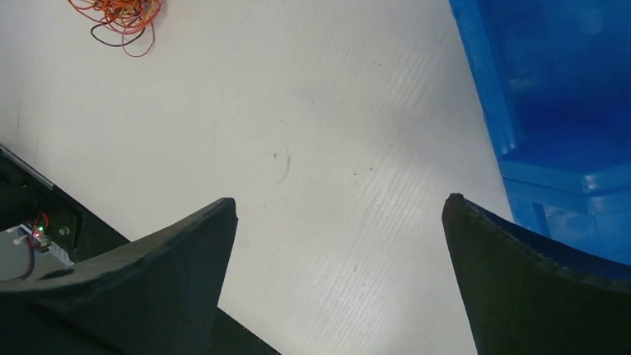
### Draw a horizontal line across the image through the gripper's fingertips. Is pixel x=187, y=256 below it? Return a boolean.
True.

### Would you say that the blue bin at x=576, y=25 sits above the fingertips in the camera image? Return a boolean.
True.

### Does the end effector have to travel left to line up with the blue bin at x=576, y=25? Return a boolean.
False

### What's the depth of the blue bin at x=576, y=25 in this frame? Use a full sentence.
From the lens, the blue bin at x=576, y=25 is about 24.5 cm away.

